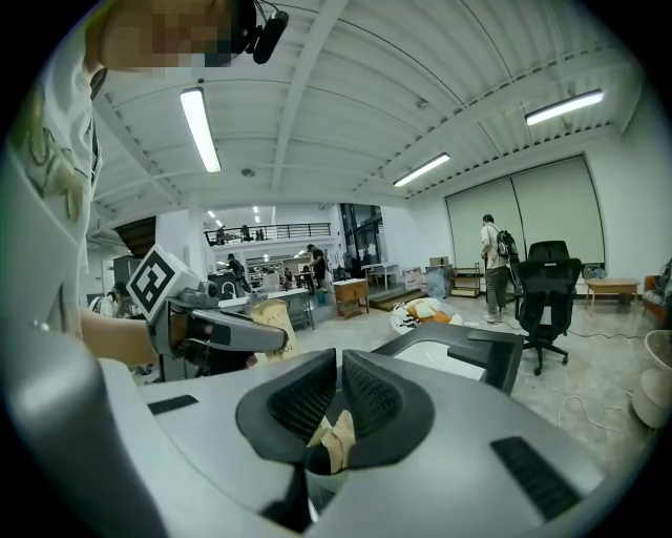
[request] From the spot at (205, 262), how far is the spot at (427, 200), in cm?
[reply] About 579.2 centimetres
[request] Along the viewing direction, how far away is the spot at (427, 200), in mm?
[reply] About 4158 millimetres
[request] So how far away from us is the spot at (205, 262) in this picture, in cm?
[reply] About 251.1 centimetres
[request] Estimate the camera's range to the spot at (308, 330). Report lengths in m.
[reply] About 3.111 metres
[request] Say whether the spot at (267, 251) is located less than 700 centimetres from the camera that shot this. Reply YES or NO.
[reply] YES
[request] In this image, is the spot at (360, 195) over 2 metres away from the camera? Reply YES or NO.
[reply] YES
